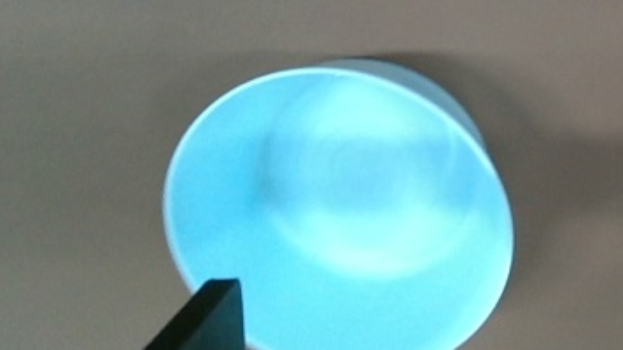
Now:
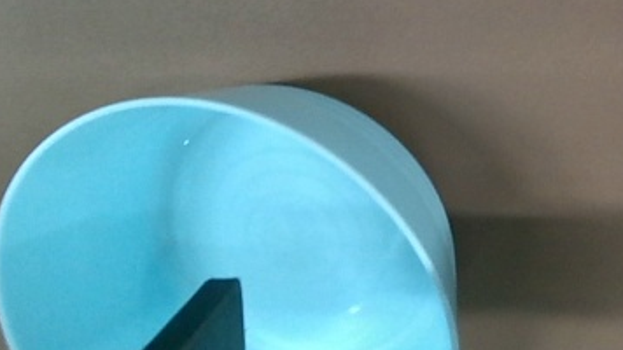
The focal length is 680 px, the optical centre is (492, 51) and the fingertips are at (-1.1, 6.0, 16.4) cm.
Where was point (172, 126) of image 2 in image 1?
[289, 83]
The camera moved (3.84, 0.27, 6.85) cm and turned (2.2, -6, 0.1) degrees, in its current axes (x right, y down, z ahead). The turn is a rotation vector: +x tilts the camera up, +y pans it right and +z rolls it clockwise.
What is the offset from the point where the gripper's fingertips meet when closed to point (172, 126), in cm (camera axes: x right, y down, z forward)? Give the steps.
In image 1: (289, 83)
Lens distortion: small
Corrected for the turn = (289, 83) rotated by (-2.2, 6, -0.1) degrees = (364, 108)
Shift in x = 364 - 172 = 192 px
Pixels from centre = 364 - 492 = -128 px
Depth = (focal length * move right - pixels from centre * move ahead) / shift = (680 * 3.84 - (-128) * 6.85) / 192 = (2611.2 - (-876.8)) / 192 = 3488 / 192 = 18.2 cm
Right of the camera = (x - centre x) * depth / focal length = (172 - 492) * 18.2 / 680 = -8.6 cm
Down from the camera = (y - centre y) * depth / focal length = (126 - 51) * 18.2 / 680 = 2.0 cm
Offset = (right, down, depth) - fingertips = (-8.6, 2.0, 18.2) - (-1.1, 6.0, 16.4) = (-7.5, -4.0, 1.8) cm
Between the fingers? no
